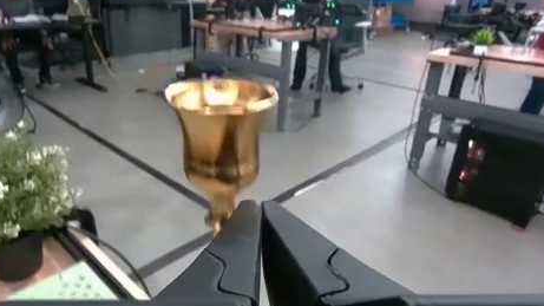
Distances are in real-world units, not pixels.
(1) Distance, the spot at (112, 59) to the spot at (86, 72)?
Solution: 0.57 m
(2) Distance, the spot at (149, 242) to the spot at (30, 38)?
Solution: 3.18 m
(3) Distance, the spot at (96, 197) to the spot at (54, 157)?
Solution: 1.97 m
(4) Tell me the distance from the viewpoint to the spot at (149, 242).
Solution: 1.96 m
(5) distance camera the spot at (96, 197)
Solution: 2.29 m
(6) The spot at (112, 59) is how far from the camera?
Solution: 4.83 m
